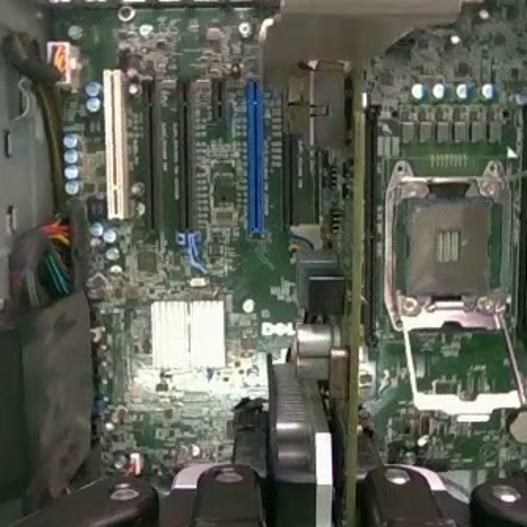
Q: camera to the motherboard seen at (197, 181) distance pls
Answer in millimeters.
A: 371 millimeters
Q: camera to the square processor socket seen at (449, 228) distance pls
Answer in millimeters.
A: 373 millimeters
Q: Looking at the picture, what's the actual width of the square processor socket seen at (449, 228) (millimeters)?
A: 50 millimeters
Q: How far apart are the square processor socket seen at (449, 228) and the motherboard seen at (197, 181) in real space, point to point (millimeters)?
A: 154 millimeters
